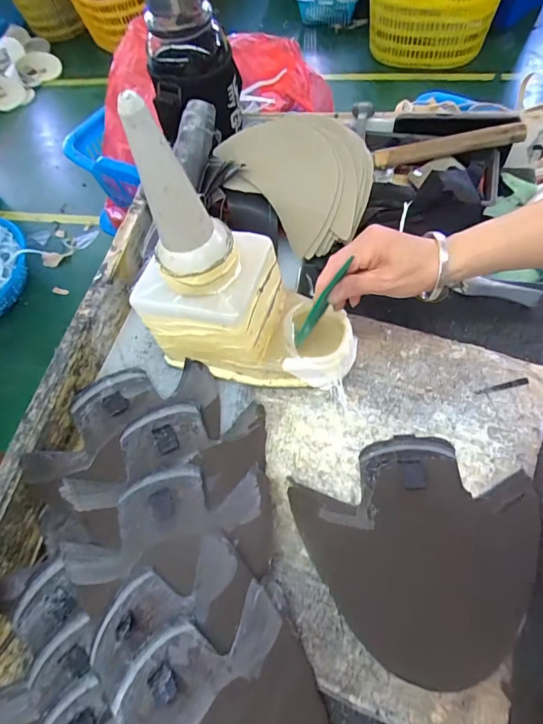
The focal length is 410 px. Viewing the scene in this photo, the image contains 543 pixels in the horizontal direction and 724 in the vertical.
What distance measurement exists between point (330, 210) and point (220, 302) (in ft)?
0.788

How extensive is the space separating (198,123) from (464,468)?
47.5cm

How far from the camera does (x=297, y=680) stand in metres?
0.320

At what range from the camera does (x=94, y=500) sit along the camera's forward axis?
41.7 cm

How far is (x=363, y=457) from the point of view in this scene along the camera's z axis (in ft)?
1.287

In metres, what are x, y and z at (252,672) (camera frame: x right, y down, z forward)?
(-0.015, 0.241, 0.320)

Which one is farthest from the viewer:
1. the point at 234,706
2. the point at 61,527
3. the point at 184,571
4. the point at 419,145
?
the point at 419,145

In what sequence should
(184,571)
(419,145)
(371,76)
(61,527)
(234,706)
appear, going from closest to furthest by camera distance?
(234,706) < (184,571) < (61,527) < (419,145) < (371,76)

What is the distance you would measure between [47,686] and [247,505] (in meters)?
0.236

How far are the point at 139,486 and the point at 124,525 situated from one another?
0.038 metres

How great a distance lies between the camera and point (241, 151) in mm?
505

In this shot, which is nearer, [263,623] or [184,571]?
[263,623]

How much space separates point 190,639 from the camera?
332mm

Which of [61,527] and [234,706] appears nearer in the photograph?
[234,706]

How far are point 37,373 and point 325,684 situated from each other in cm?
155.6

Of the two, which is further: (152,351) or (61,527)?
(152,351)

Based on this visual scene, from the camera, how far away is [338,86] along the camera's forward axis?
2243mm

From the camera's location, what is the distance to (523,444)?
15.36 inches

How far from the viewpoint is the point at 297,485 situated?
0.390 metres

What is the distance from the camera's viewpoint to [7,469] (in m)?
0.394

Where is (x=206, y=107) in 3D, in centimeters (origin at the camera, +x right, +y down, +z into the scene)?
(-7.7, -29.9, 48.4)

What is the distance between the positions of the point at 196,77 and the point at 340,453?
1.512 ft

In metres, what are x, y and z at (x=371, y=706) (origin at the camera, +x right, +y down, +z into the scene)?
(0.075, 0.260, 0.310)
